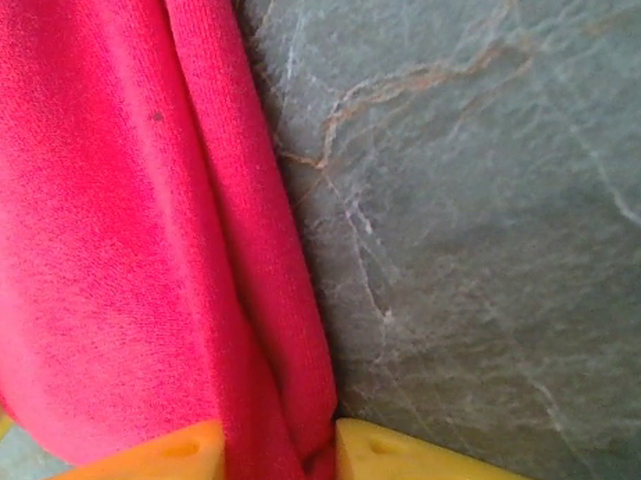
[request] I'd like the distance from the camera to the surface at 160,350. (in centimeters) Round it.
[reply] Around 10 centimetres.
[request] How far from the camera would you say the surface at 211,147 is in centimeters? Round it.
[reply] It's about 8 centimetres away.
[request] farther from camera: the surface at 28,326 or the surface at 412,415?
[reply] My answer is the surface at 28,326.
[request] Where along the depth axis is the surface at 228,296, counting from the camera in centimeters? Round it.
[reply] Approximately 8 centimetres.
[request] Taking the surface at 468,384 as the closer one, how much farther is the surface at 85,90 in centimeters? Round it.
[reply] Roughly 2 centimetres.
[request] What's the spatial distance between the surface at 160,350 and the surface at 85,90 in centimeters? Round it.
[reply] About 5 centimetres.
[request] How far is it from the surface at 228,296 over to the surface at 468,384 in centimeters? Round it.
[reply] They're about 4 centimetres apart.
